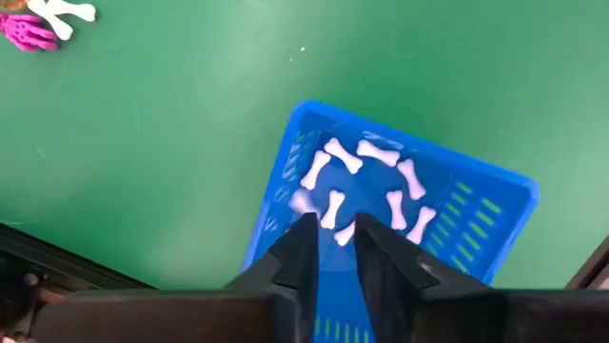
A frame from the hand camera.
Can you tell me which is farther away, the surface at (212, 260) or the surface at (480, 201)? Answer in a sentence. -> In this photo, of the surface at (212, 260) and the surface at (480, 201), the more distant one is the surface at (212, 260).
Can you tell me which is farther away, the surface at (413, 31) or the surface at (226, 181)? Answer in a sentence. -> In this photo, of the surface at (413, 31) and the surface at (226, 181), the more distant one is the surface at (226, 181).
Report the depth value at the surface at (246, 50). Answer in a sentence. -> In this image, the depth of the surface at (246, 50) is roughly 16 cm.
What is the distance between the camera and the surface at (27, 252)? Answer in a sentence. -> The surface at (27, 252) lies at roughly 18 cm from the camera.
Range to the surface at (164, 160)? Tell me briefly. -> The surface at (164, 160) is at a depth of 18 cm.
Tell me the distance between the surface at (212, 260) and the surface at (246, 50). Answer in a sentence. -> The segment joining the surface at (212, 260) and the surface at (246, 50) has a length of 13 cm.
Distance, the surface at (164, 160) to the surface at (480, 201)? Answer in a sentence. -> The surface at (164, 160) and the surface at (480, 201) sit about 18 cm from each other.
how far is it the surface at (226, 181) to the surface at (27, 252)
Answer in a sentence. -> Between the surface at (226, 181) and the surface at (27, 252), the distance is 13 cm.
